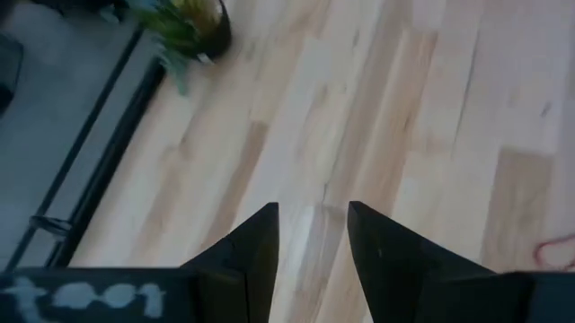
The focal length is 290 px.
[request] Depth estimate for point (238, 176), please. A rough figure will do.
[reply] Approx. 0.38 meters
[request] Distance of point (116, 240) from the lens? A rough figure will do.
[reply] Approx. 0.40 meters
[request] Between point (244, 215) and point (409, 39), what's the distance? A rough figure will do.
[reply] Approx. 0.31 meters
